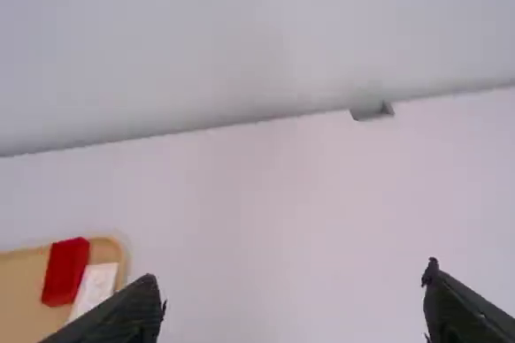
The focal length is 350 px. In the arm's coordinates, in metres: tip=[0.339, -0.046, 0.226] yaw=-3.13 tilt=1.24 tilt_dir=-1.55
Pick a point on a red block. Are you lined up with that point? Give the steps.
Red block: pixel (66, 271)
Going straight down, the gripper lands: below the picture
Error right in the picture ≈ -0.236 m
Error up in the picture ≈ 0.128 m
Picture right, in the arm's axes = (cos(yaw), sin(yaw)) = (cos(-3.13), sin(-3.13)) = (-1.000, -0.012)
Picture up, in the arm's axes = (-sin(yaw), cos(yaw)) = (0.012, -1.000)
Move = error right × picture right + error up × picture up = -0.236 × (-1.000, -0.012) + 0.128 × (0.012, -1.000) = (0.238, -0.125) m
Goal = tip + move = (0.339, -0.046) + (0.238, -0.125) = (0.577, -0.171) m
Length of the move = √(0.238² + (-0.125)²) = 0.269 m
Lined up (within 0.02 m)? 0.269 ≥ 0.02, so no
